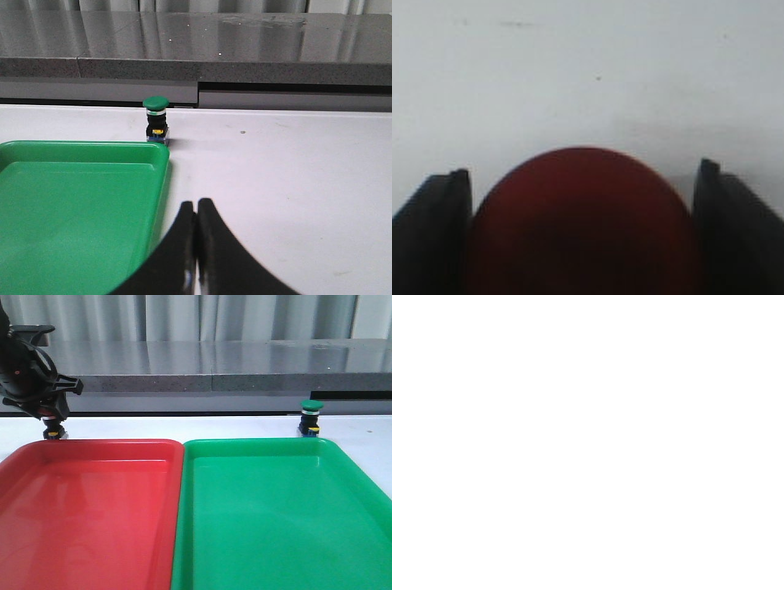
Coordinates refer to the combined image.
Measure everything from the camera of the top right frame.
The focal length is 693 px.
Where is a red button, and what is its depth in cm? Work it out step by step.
Pixel: (582, 273)
Opposite edges: (464, 278), (700, 278)
Apparent size = 700 - 464 = 236 px
Actual size: about 3.3 cm
Depth = focal length * actual size / apparent size = 693 * 3.3 / 236 = 9.7 cm
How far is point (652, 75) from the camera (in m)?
0.181
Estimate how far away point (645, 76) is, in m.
0.181
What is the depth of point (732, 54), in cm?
18.2
